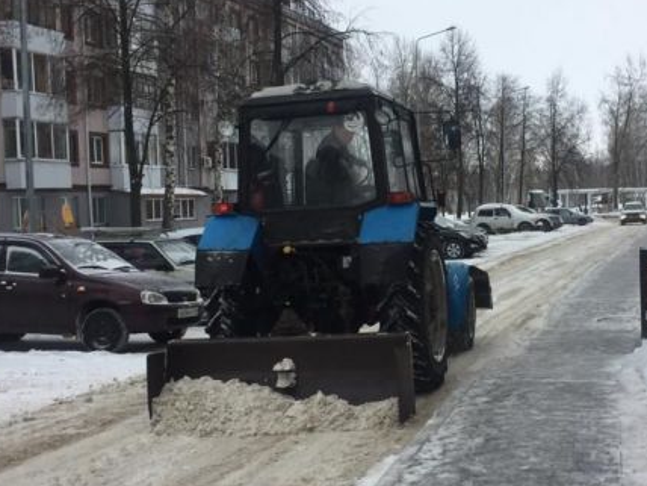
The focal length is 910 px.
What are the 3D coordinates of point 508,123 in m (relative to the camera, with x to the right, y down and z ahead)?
(13.37, -8.64, 65.21)

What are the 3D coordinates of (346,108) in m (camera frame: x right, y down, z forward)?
(0.22, -1.22, 8.31)

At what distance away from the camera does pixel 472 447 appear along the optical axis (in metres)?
6.33

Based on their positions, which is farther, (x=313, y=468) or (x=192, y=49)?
(x=192, y=49)

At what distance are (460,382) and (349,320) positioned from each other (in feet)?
4.14

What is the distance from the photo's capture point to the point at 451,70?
49.0 meters

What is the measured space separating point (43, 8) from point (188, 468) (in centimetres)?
3151

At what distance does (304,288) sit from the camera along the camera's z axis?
8.52m

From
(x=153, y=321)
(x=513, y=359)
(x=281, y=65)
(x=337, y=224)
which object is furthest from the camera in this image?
(x=281, y=65)

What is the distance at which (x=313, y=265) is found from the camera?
8.49 metres

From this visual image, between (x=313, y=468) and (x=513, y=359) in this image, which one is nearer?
(x=313, y=468)

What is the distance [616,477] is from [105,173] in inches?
1469

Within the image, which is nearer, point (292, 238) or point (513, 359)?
point (292, 238)

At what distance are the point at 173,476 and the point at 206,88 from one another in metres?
19.5

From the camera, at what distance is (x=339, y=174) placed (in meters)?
8.42

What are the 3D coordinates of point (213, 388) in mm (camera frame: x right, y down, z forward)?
(-858, 1144, 7309)

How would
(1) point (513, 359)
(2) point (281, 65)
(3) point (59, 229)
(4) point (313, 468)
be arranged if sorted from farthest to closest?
(3) point (59, 229) → (2) point (281, 65) → (1) point (513, 359) → (4) point (313, 468)

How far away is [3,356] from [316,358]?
5683 mm

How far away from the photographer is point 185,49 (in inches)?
940

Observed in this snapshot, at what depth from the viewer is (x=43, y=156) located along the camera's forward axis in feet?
118

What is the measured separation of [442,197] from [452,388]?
2.34 m

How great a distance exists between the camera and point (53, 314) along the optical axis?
12.0 m

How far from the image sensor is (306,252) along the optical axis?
27.7 ft
